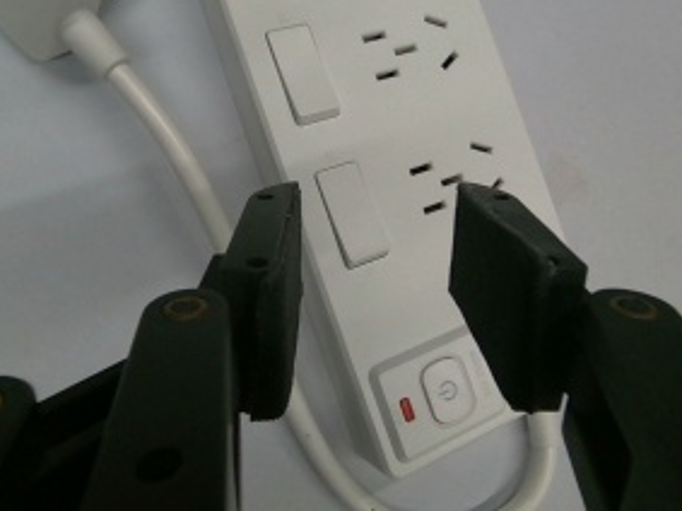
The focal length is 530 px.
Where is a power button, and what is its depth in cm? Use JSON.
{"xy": [442, 377], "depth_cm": 15.2}
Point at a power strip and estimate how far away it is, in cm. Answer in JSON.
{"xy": [374, 102], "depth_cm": 16.0}
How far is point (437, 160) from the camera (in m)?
0.164
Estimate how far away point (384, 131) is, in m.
0.160
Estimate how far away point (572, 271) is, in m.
0.077
